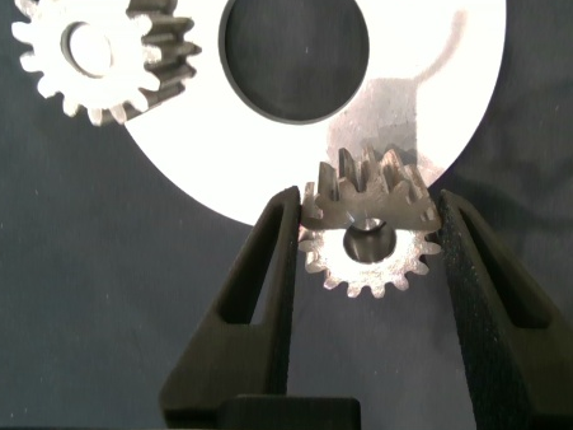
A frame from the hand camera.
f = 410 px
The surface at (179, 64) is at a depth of 14 centimetres.
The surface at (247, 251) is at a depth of 10 centimetres.
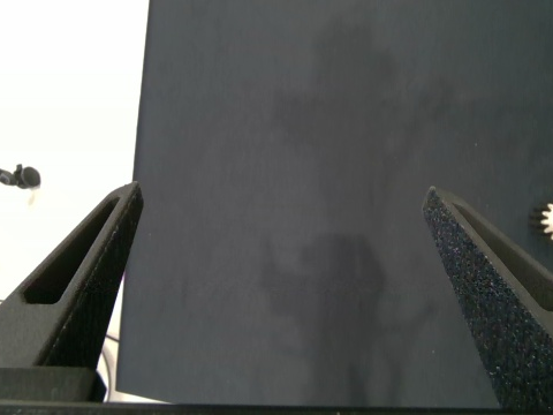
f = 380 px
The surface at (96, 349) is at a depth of 8 centimetres.
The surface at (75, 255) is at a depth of 9 centimetres.
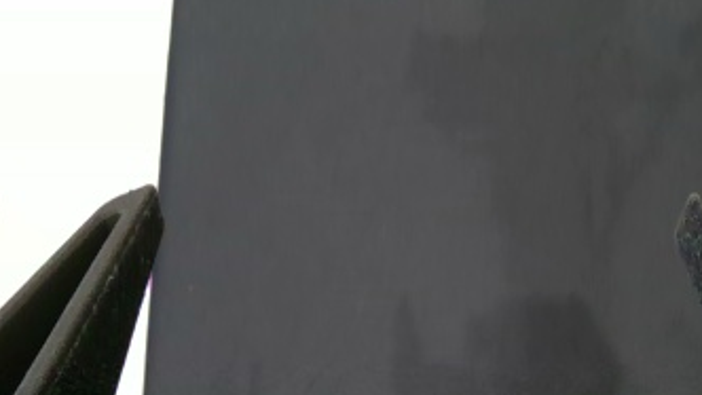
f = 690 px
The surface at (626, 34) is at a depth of 41 centimetres.
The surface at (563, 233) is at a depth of 40 centimetres.
